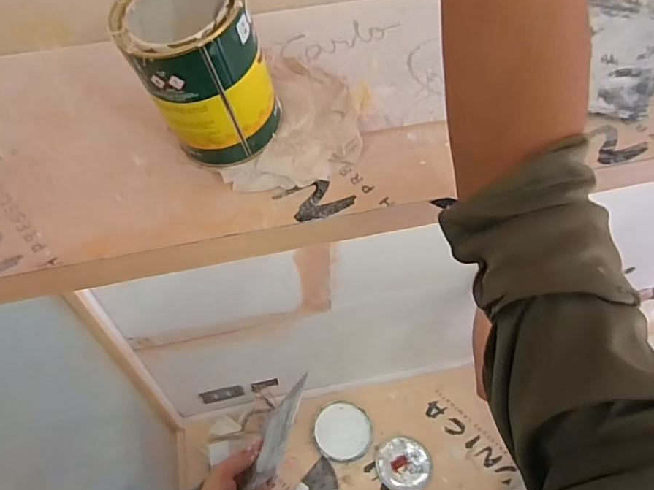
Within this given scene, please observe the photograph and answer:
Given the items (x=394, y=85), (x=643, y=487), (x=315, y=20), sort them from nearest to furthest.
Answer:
(x=643, y=487) < (x=394, y=85) < (x=315, y=20)

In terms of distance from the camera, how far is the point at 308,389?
1.378 metres

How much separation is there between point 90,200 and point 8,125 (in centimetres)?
14.6

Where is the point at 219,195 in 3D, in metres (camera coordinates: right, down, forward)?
(-0.100, -0.045, 0.433)

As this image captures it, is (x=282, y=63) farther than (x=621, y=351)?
Yes

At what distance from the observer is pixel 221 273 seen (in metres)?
0.938

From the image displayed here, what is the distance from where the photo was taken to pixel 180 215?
0.421 meters

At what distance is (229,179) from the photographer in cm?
44.0

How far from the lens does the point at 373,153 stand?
18.45 inches

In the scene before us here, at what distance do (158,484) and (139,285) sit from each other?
58.3 centimetres

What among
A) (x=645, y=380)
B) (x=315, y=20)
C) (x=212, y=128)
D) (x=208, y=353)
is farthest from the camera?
(x=208, y=353)

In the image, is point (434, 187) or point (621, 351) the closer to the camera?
point (621, 351)

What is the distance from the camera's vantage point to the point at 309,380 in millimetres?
1375

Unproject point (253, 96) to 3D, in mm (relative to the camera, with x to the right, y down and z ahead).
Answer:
(-63, -125, 403)

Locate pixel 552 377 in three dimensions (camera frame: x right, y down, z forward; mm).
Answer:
(118, 70, 245)

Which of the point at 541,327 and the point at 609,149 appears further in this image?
the point at 609,149

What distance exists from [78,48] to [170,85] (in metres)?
0.288

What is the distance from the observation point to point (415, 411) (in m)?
1.345

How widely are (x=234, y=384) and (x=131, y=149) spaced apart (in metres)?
0.996

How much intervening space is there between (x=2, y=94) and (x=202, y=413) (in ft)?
3.463

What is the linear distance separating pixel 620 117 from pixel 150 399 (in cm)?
107.6

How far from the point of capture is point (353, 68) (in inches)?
21.14

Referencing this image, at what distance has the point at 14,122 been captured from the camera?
0.479 m
